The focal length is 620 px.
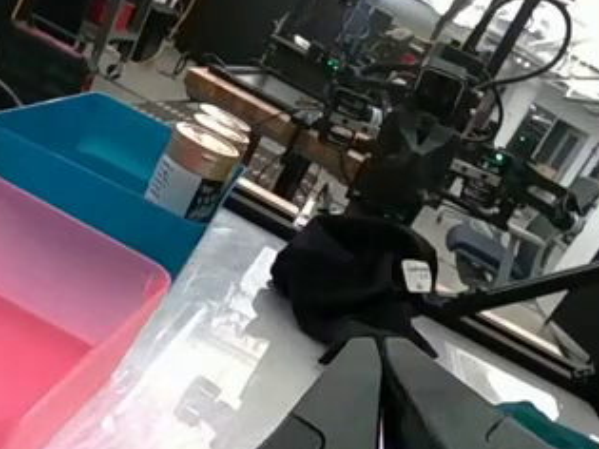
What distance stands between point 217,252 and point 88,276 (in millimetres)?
251

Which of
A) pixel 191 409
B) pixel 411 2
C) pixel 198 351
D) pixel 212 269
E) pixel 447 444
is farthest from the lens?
pixel 411 2

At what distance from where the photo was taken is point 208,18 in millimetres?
4427

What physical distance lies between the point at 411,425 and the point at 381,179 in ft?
2.130

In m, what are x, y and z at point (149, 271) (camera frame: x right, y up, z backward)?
(-0.091, -0.029, -0.379)

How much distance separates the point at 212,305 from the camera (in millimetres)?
522

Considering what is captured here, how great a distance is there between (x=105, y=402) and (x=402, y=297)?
1.179 feet

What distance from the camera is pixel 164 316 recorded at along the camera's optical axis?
0.469 m

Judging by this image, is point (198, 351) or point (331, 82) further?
point (331, 82)

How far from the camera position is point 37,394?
1.089 ft

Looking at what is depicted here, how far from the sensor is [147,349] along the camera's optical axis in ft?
1.375

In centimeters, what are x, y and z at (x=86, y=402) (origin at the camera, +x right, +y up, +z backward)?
(-11.6, -9.7, -33.5)

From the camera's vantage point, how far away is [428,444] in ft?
0.230

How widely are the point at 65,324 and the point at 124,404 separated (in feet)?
0.231

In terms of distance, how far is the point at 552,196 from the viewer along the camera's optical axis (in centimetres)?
175.8

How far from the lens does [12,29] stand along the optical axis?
3.580 metres

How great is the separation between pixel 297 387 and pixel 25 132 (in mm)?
330

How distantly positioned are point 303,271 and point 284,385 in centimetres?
16.2

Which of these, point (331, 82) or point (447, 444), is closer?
point (447, 444)

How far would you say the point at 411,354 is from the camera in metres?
0.095

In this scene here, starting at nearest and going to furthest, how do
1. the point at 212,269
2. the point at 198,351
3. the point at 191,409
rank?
the point at 191,409 < the point at 198,351 < the point at 212,269

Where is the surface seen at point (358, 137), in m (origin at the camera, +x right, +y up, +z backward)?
(0.176, 0.252, -1.834)
